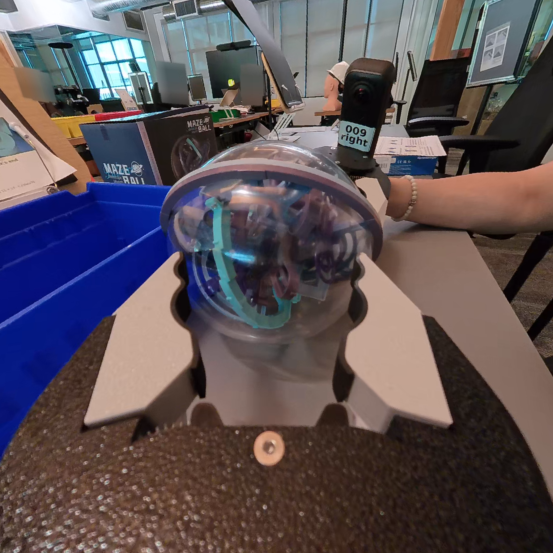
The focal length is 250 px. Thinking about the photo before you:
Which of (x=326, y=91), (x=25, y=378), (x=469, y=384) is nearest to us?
(x=469, y=384)

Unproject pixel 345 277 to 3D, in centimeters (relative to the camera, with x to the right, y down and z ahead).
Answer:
(4.0, 0.1, 14.9)

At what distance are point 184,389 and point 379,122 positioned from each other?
30.6cm

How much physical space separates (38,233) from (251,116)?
377.9 cm

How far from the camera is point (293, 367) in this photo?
0.20 meters

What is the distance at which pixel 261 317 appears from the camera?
14.7 centimetres

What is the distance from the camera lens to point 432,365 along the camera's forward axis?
7.2cm

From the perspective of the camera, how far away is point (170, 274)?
0.11 meters

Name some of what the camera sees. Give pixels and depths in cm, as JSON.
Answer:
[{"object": "blue bin", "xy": [54, 263], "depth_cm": 30.1}, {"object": "table", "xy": [430, 269], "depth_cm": 30.6}]

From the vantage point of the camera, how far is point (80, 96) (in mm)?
1874

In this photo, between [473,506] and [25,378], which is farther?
[25,378]

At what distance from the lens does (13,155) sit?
288mm

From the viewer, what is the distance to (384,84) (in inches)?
9.13

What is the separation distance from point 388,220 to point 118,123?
0.47 meters

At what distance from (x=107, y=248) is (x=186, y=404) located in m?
0.37

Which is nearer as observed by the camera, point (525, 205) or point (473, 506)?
point (473, 506)

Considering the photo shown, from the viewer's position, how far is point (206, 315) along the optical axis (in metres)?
0.16

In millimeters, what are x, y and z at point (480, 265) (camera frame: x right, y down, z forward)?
(244, -13, 306)
